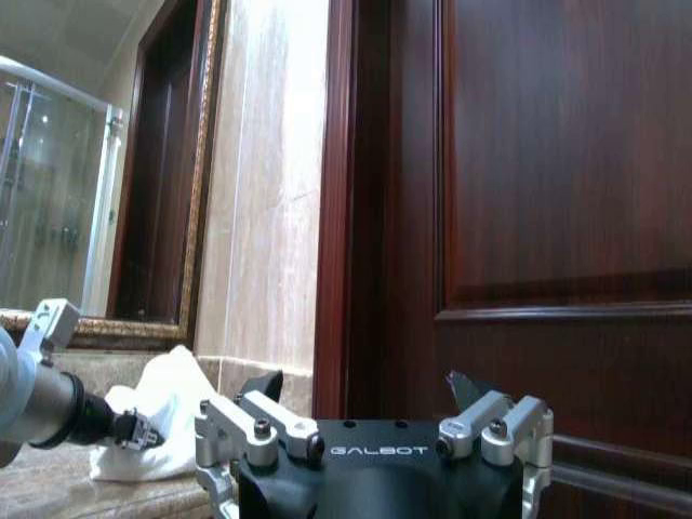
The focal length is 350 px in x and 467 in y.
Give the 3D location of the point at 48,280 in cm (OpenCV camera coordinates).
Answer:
(-170.5, 6.6, 198.4)

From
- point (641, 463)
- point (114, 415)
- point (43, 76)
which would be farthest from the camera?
point (43, 76)

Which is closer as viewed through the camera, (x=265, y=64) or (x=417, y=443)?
(x=417, y=443)

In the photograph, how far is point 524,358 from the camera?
514mm

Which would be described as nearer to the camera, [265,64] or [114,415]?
[114,415]

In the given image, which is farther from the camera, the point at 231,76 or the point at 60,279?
the point at 60,279

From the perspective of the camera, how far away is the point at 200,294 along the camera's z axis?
89.1 centimetres

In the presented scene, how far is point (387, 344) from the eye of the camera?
2.270 ft

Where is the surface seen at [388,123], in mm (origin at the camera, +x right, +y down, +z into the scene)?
(84, -229, 764)

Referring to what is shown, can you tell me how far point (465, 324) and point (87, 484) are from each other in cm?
58.5

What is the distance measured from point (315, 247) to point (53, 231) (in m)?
2.036

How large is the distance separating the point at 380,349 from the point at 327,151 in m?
0.315

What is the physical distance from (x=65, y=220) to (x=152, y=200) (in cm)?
74.9

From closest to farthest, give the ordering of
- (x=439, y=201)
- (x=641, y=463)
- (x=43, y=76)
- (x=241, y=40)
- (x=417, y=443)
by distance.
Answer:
1. (x=417, y=443)
2. (x=641, y=463)
3. (x=439, y=201)
4. (x=241, y=40)
5. (x=43, y=76)

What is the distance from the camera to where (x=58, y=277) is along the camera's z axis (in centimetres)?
201.7

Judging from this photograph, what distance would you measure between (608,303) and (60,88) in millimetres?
2526

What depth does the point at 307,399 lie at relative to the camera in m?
0.661

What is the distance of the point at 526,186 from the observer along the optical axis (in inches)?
21.50

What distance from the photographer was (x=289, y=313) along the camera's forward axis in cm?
76.4

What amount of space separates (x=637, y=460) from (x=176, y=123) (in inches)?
71.47

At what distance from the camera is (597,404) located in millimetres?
447

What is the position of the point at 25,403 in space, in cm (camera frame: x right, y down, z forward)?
(-33.4, 10.7, 36.3)

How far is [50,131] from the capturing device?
194.8cm
